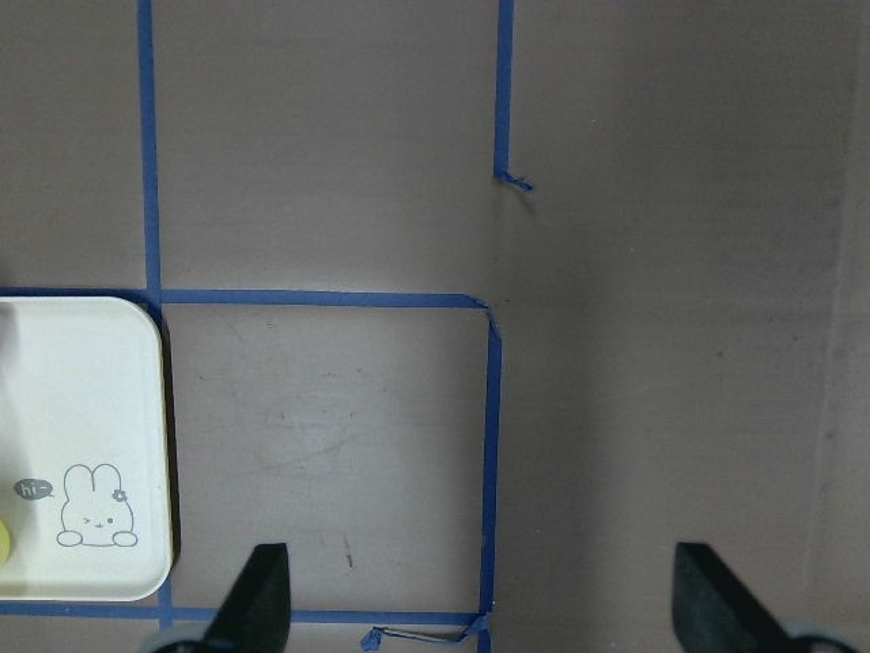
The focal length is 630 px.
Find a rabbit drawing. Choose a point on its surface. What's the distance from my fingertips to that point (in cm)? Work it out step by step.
Where the fingertips would meet: pixel (487, 555), depth ≈ 16.0 cm
Rabbit drawing: pixel (91, 506), depth ≈ 46.1 cm
Ahead = object depth - fingertip depth = 46.1 - 16.0 = 30.1 cm
Right of the fingertips ≈ -26.6 cm
Down from the fingertips ≈ 7.3 cm
Straight-line distance = √(ahead² + right² + down²) = √(30.1² + (-26.6)² + 7.3²) = 40.8 cm
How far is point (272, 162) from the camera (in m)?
0.43
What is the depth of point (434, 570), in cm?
46.9
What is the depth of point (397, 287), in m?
0.44
